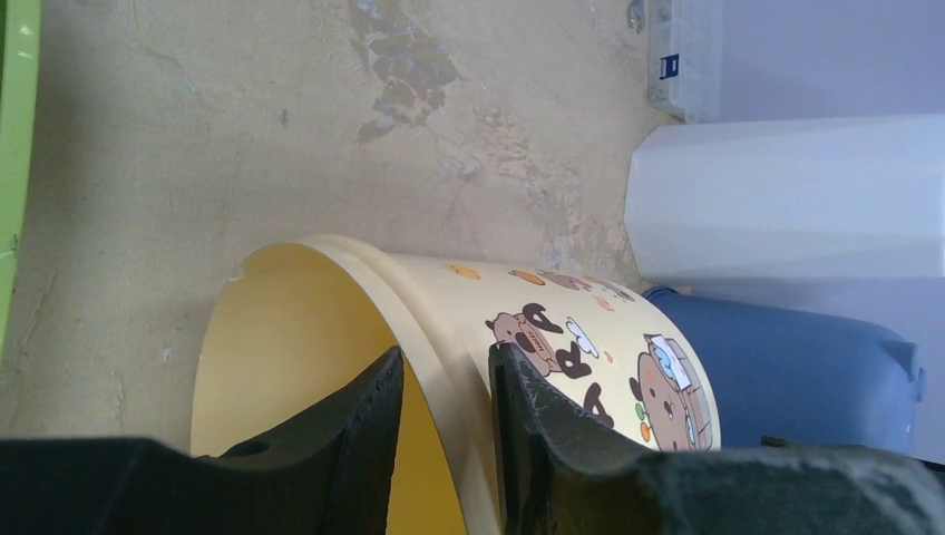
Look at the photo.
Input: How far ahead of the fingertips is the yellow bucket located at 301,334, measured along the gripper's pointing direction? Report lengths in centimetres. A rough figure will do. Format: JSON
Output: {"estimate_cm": 6}
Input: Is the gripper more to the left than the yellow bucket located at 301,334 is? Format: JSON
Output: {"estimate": false}
